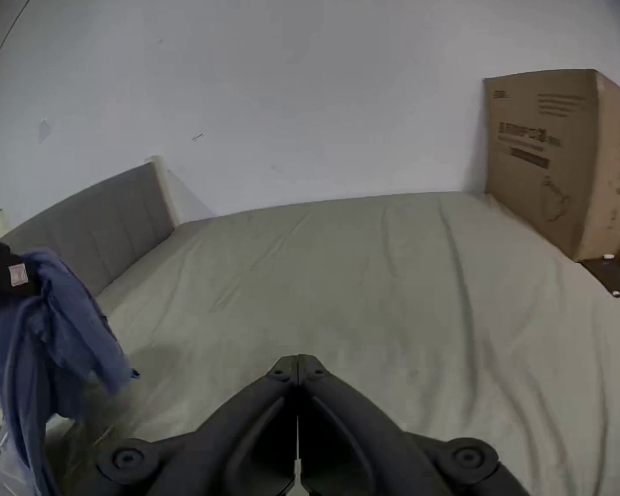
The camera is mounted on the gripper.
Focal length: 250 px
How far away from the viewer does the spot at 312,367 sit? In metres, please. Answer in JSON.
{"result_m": 0.094}

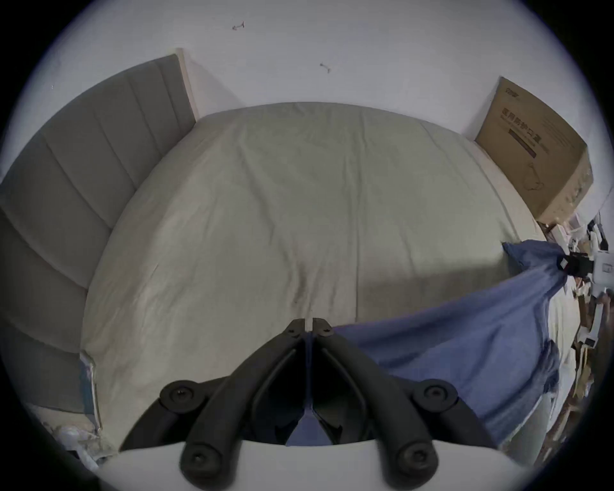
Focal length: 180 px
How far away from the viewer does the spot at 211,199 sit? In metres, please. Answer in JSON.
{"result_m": 0.303}

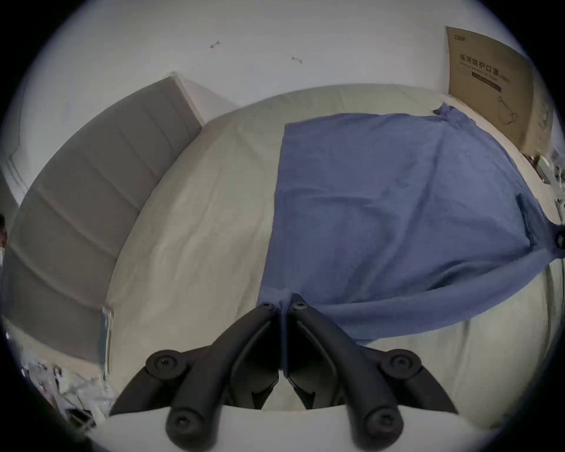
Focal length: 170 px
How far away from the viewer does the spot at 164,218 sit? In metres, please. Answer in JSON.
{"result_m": 0.348}

